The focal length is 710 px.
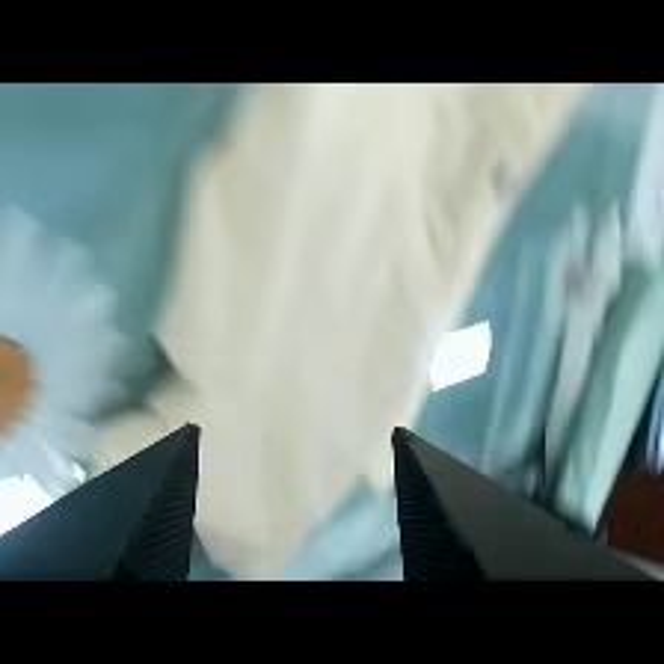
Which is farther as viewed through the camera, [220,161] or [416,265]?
[416,265]

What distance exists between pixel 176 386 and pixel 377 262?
0.518 ft

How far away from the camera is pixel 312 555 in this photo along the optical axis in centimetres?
45.1

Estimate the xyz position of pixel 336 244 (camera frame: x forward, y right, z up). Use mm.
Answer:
(380, 14, 53)

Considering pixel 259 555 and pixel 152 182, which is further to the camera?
pixel 259 555

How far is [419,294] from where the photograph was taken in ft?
1.538

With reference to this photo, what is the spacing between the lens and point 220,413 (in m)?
0.341

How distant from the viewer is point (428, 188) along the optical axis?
438 millimetres

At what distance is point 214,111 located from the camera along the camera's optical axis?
0.291 metres

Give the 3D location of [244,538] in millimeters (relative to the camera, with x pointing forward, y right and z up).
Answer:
(385, -35, -105)

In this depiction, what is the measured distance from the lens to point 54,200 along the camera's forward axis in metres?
0.246

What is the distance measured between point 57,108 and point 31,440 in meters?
0.118

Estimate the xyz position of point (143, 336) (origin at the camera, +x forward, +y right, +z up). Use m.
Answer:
(0.292, -0.068, 0.003)

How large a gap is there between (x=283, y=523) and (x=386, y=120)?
23.4cm

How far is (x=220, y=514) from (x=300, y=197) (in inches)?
6.47

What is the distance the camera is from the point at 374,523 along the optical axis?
509 mm

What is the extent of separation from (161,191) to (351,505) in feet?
0.886

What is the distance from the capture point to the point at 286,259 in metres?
0.350

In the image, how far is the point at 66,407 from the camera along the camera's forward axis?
27.0 centimetres

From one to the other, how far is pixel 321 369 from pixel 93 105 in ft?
0.653

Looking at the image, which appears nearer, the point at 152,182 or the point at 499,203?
the point at 152,182
